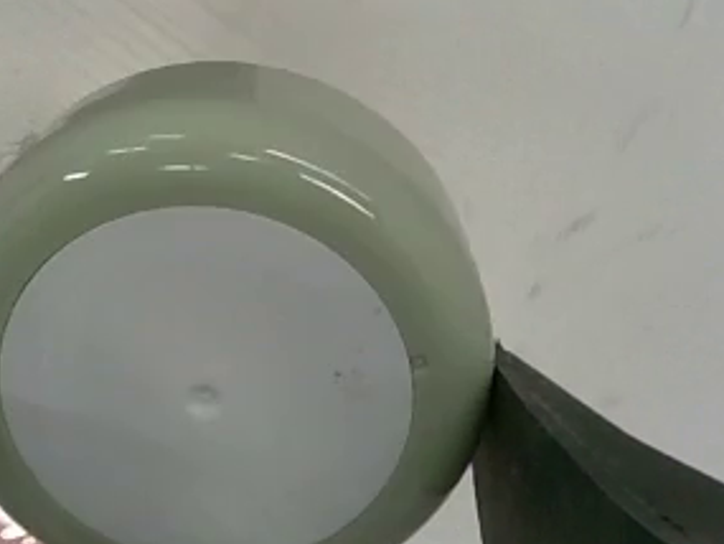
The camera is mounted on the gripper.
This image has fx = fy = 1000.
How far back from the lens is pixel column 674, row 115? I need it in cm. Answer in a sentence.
Pixel column 674, row 115 sits 32.7 cm from the camera.

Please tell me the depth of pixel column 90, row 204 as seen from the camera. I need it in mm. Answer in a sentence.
In this image, the depth of pixel column 90, row 204 is roughly 115 mm.

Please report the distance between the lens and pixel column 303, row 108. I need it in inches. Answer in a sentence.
Pixel column 303, row 108 is at a depth of 4.8 in.

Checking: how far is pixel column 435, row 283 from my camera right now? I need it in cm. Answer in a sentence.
The z-distance from the camera to pixel column 435, row 283 is 12.2 cm.

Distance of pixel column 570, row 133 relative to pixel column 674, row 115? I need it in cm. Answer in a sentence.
Measured point to point, pixel column 674, row 115 and pixel column 570, row 133 are 3.5 cm apart.

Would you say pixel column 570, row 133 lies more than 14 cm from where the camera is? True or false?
True.

